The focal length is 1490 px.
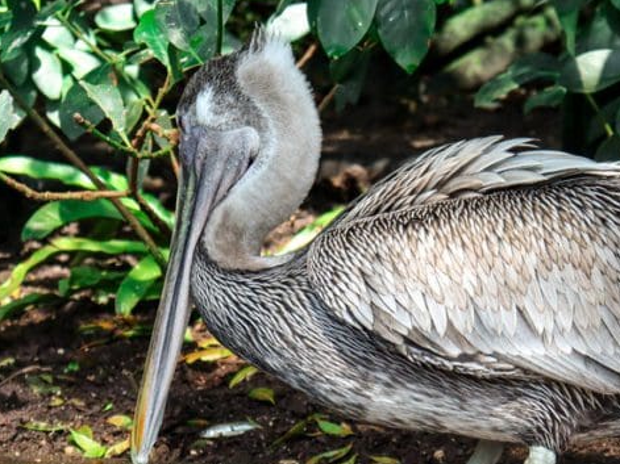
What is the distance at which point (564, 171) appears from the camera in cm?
439

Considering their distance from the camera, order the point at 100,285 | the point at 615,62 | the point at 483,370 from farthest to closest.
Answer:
the point at 100,285 > the point at 615,62 > the point at 483,370

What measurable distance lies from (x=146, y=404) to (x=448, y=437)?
1.61 metres

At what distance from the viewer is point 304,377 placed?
170 inches

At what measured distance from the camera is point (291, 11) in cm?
541

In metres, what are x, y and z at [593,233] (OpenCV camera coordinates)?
(0.82, 0.00, 4.29)

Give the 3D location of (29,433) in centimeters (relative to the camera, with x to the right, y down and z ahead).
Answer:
(-104, 75, 560)

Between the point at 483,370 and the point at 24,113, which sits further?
the point at 24,113

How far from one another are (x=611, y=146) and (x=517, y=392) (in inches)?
77.7

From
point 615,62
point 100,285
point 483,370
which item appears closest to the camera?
point 483,370

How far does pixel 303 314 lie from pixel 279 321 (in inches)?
3.1

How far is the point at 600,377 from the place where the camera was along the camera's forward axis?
426 cm

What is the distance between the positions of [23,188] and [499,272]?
2.00 metres

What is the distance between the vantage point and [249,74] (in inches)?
177

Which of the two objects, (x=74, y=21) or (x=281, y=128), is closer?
(x=281, y=128)

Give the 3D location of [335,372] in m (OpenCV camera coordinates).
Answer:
(0.07, 0.40, 4.28)

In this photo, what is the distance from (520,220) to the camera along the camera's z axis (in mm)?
4267

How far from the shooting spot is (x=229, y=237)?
447 cm

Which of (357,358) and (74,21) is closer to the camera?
(357,358)

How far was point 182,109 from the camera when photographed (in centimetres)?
457

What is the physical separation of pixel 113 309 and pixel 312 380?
2.41 meters

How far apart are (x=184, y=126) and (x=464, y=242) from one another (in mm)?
942

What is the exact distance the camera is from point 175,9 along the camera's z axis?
15.2 feet
